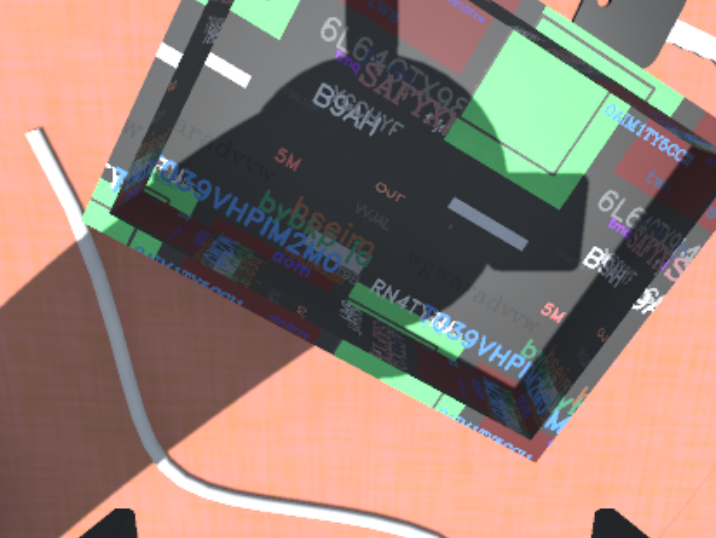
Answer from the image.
Measure the sideways offset of the tray at (413, 162) from the jaws. Answer: Maybe 1.5 cm to the right.
How far are you from the key at (650, 16)? Measure from the fingertips. Answer: That's about 17.0 cm.
Say the move that gets the fingers lined up with pixel (89, 87). Answer: Jog 8.3 cm to the left and 5.4 cm up.
In image terms, is pixel (673, 403) left of the end effector? Answer: no
What distance separates the tray at (413, 162) from the camera? Answer: It's about 21.8 cm away.
